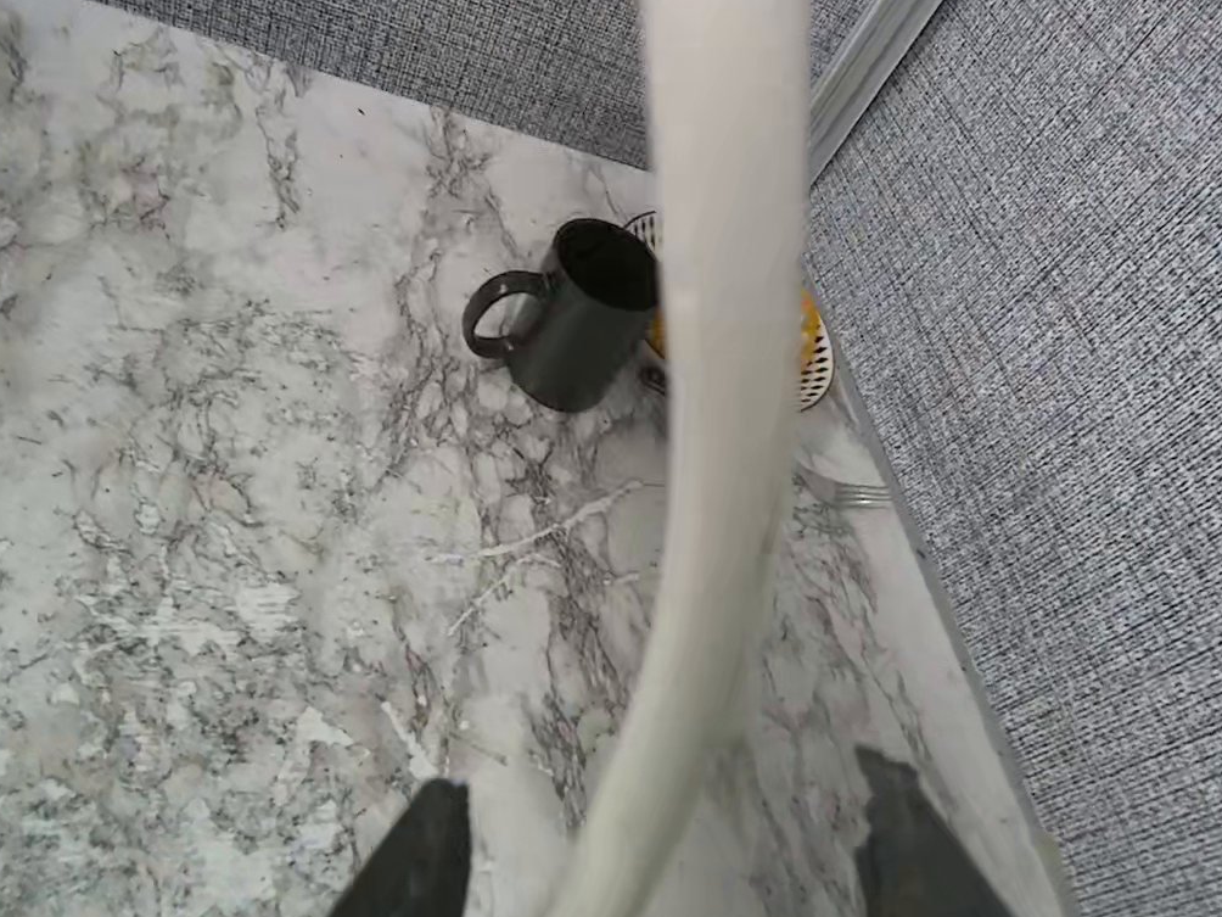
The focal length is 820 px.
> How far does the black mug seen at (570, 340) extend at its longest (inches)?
About 4.7 in
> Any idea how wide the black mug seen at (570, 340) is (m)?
About 0.085 m
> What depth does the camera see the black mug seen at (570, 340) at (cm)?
About 51.9 cm
